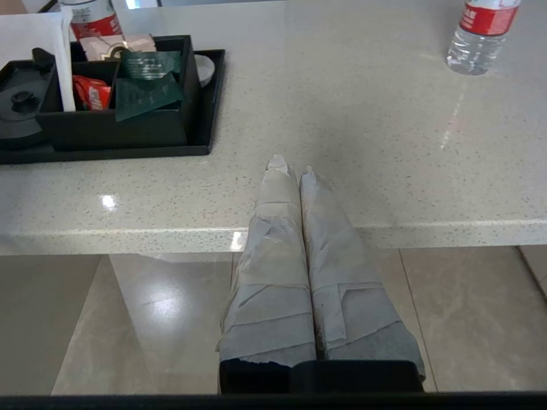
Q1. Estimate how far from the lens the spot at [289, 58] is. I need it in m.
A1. ~0.522 m

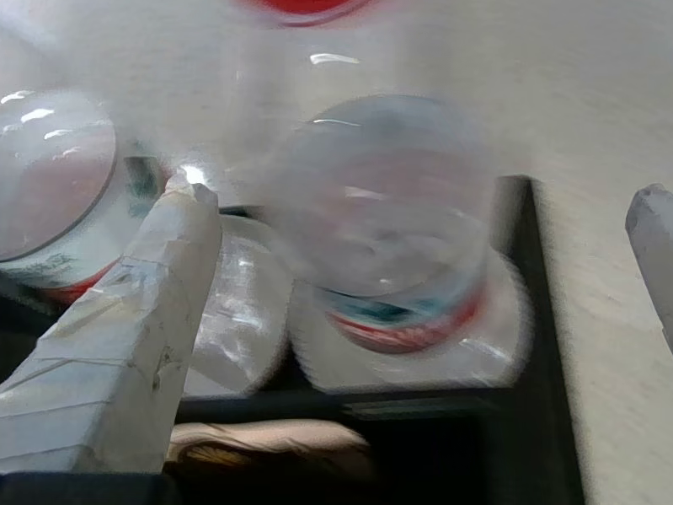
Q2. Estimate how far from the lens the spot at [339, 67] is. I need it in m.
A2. ~0.295 m

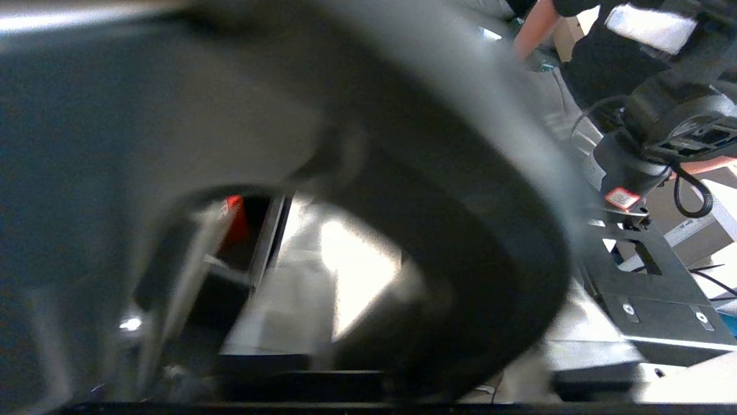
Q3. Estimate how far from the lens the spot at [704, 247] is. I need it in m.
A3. ~0.976 m

